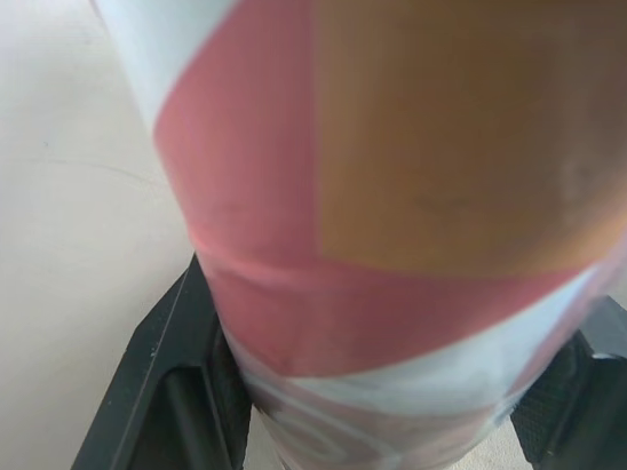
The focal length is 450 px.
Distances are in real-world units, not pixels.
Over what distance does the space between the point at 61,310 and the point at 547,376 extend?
0.101 metres

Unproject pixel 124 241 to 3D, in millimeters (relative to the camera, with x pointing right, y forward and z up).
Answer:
(-48, 115, -2)

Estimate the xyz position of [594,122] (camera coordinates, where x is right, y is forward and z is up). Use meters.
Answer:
(0.031, 0.048, 0.012)

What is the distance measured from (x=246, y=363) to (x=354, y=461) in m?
0.022

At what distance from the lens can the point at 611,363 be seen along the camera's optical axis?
0.061 metres

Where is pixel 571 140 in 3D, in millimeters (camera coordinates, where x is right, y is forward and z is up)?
(29, 49, 11)

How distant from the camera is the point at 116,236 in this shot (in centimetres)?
11.6

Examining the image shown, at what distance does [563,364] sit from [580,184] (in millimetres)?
28

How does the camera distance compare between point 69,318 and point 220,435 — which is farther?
point 69,318

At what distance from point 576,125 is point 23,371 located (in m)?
0.110

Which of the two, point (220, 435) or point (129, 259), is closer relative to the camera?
point (220, 435)

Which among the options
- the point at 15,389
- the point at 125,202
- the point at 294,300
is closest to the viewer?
the point at 294,300

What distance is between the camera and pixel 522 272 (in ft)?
0.190

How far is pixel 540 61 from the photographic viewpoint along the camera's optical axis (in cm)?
4.4

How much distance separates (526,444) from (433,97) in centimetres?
6.0

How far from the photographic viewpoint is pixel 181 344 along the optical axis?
0.062 meters

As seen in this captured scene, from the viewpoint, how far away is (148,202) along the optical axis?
0.123 m

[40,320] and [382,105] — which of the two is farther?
[40,320]

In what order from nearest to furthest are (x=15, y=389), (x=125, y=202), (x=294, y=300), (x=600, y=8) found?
(x=600, y=8) < (x=294, y=300) < (x=15, y=389) < (x=125, y=202)

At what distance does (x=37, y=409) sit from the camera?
9.2 cm

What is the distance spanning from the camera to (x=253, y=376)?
0.067 metres

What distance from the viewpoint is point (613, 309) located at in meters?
0.066
